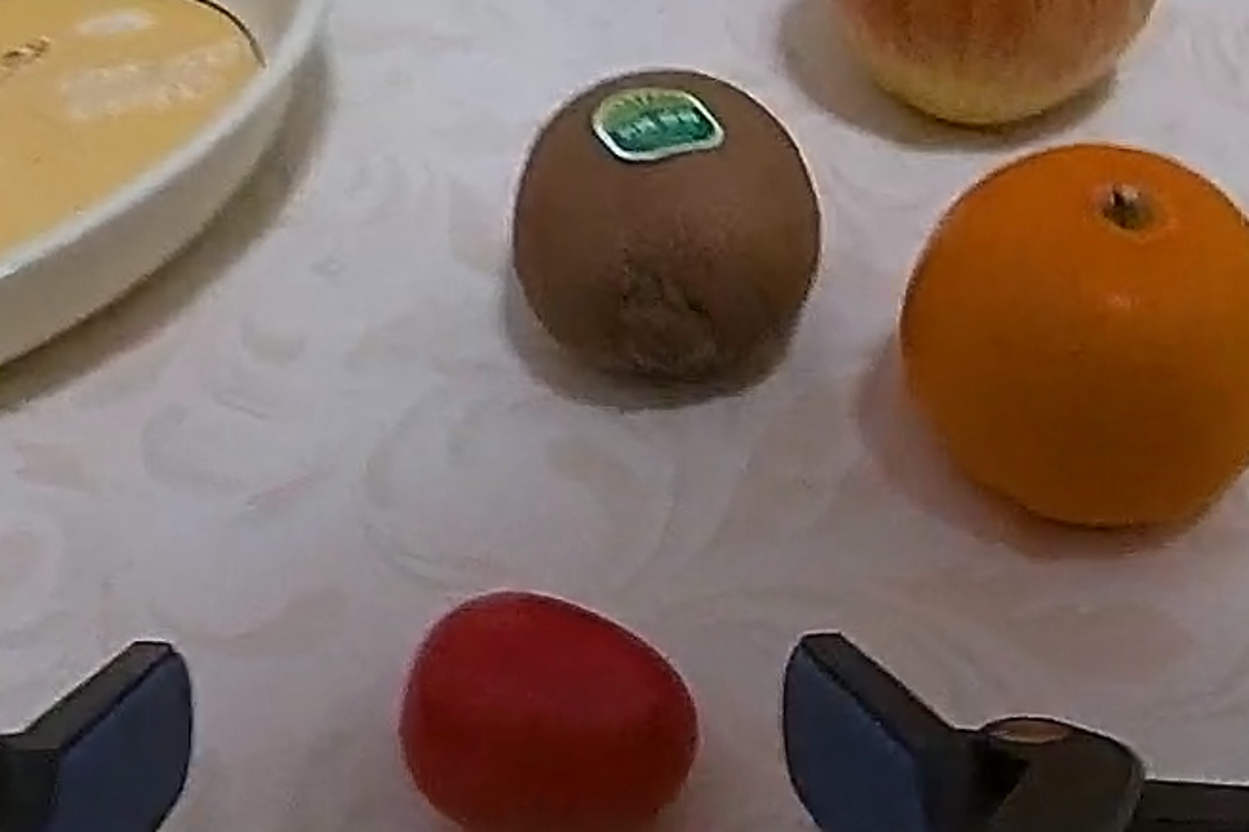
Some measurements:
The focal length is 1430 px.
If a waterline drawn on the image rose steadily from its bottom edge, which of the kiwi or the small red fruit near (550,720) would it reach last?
the kiwi
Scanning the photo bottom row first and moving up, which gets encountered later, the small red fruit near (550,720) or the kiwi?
the kiwi
